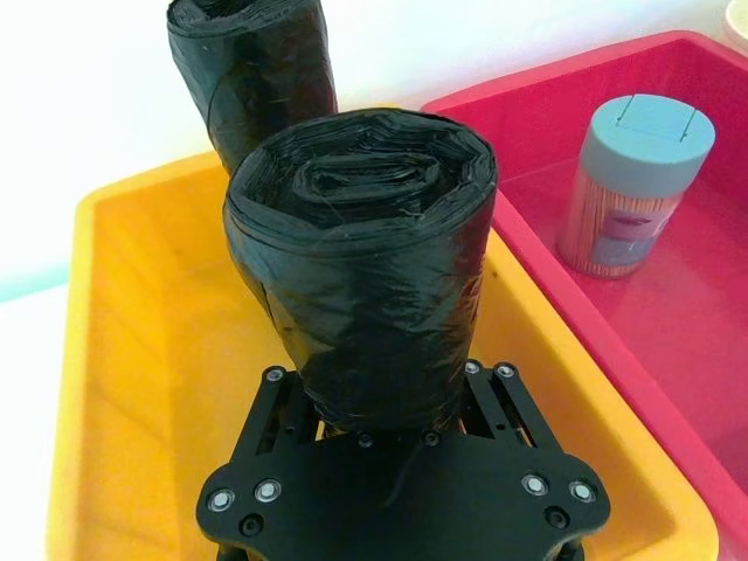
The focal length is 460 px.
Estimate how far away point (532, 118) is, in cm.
27.9
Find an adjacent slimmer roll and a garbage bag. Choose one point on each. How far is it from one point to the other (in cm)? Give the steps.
Adjacent slimmer roll: pixel (250, 70), depth ≈ 13.2 cm
Garbage bag: pixel (361, 268), depth ≈ 7.9 cm
Difference in the image plane ≈ 6.7 cm
Depth difference = 13.2 - 7.9 = 5.3 cm
Distance = √(difference in the image plane² + depth difference²) = √(6.7² + 5.3²) = 8.5 cm
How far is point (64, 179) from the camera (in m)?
0.262
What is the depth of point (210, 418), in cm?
23.1
